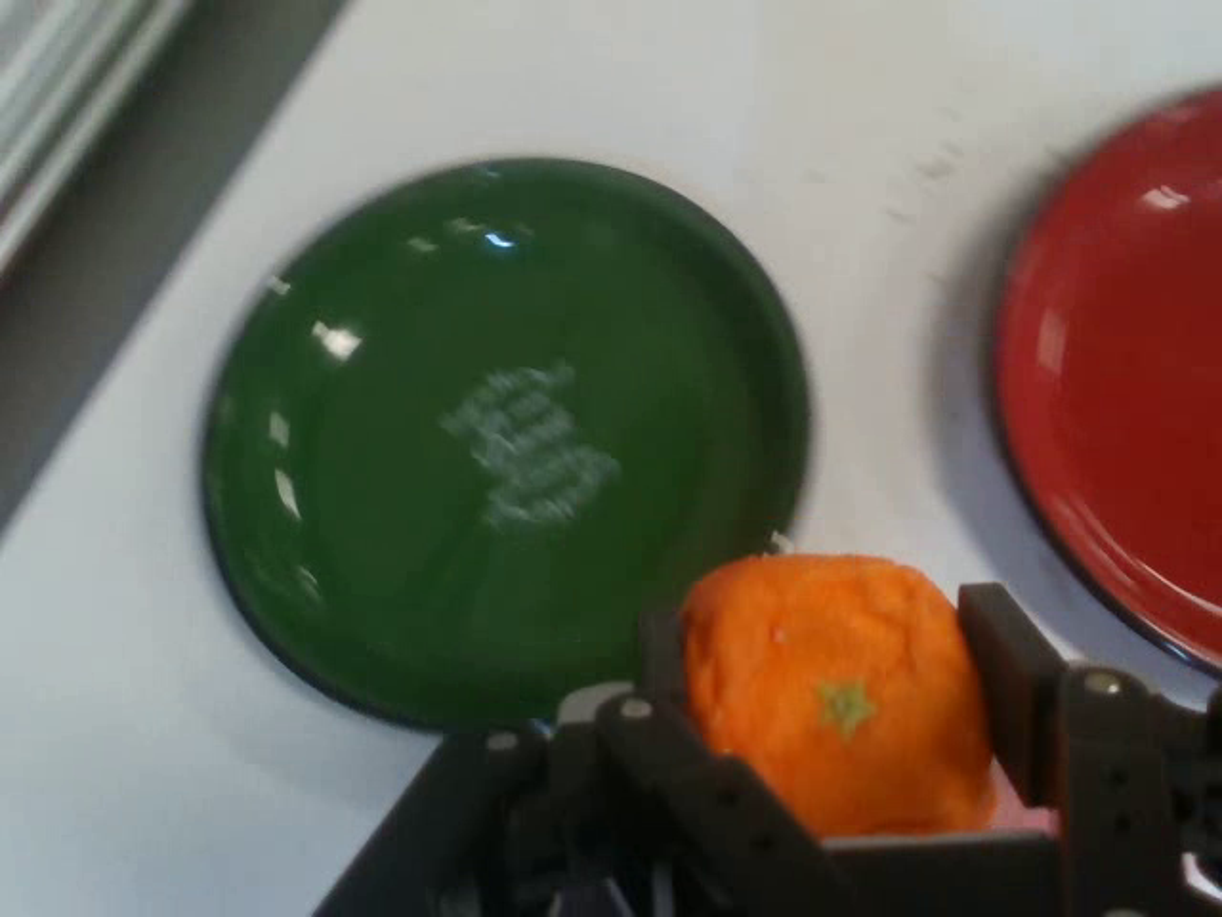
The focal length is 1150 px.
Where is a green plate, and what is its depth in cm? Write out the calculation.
Position in the image: (384, 497)
Opposite edges: (273, 651), (717, 223)
Apparent size = √((717 − 273)² + (651 − 223)²) = 617 px
Real size ≈ 22.6 cm
Depth = focal length × real size / apparent size = 1150 × 22.6 / 617 = 42.1 cm
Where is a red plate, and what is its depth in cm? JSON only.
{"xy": [1127, 383], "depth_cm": 43.5}
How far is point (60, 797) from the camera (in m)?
0.417
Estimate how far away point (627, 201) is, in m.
0.451
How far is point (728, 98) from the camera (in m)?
0.484
